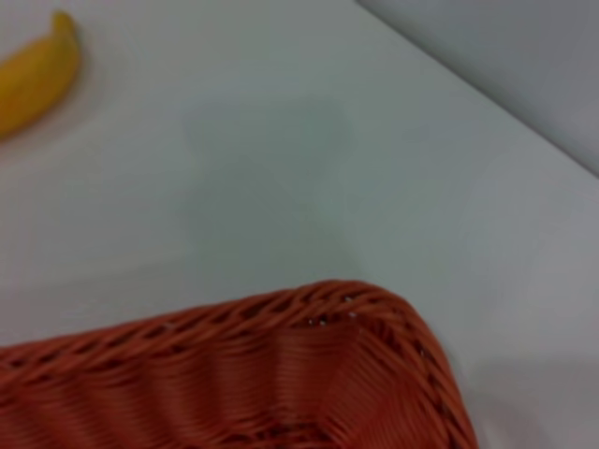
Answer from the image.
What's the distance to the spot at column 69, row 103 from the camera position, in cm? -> It's 36.7 cm away.
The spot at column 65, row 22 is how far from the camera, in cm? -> Roughly 38.5 cm.
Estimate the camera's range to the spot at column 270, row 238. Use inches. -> Looks like 12.6 in.
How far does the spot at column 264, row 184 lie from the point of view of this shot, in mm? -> Roughly 339 mm.
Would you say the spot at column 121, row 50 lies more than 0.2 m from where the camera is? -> yes
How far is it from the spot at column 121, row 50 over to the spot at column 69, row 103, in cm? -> Somewhere around 5.3 cm.
